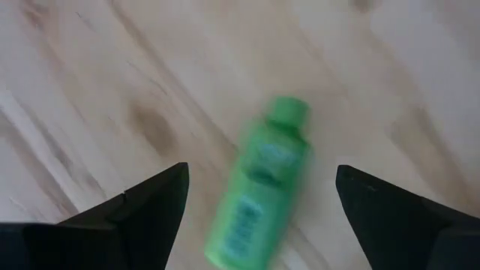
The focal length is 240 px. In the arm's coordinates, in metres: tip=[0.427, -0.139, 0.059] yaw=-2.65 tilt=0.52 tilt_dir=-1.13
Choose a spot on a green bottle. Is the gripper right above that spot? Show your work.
Green bottle: pixel (250, 221)
Spot straight below the gripper: (260, 179)
Offset right in the picture ≈ -0.005 m
Offset up in the picture ≈ -0.021 m
Picture right, in the arm's axes = (cos(yaw), sin(yaw)) = (cos(-2.65), sin(-2.65)) = (-0.882, -0.472)
Picture up, in the arm's axes = (-sin(yaw), cos(yaw)) = (0.472, -0.882)
Move = offset right × picture right + offset up × picture up = -0.005 × (-0.882, -0.472) + (-0.021) × (0.472, -0.882) = (-0.006, 0.021) m
Goal = tip + move = (0.427, -0.139) + (-0.006, 0.021) = (0.421, -0.118) m
Length of the move = √((-0.006)² + 0.021²) = 0.022 m
Lined up (within 0.02 m)? 0.022 ≥ 0.02, so no
